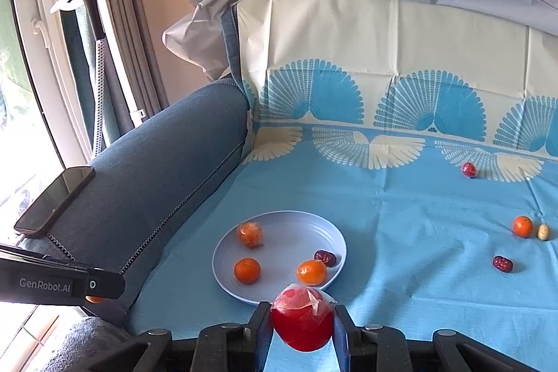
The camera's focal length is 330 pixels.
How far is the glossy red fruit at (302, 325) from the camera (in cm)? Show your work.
Actual size ~ 2.7 cm
Opposite edges: (302, 285), (302, 351)
Apparent size = 351 - 285 = 66 px
Distance from the camera = focal length * actual size / apparent size = 330 * 2.7 / 66 = 13.5 cm
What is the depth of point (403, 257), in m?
0.48
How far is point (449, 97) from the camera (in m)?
0.67
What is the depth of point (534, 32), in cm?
51.8
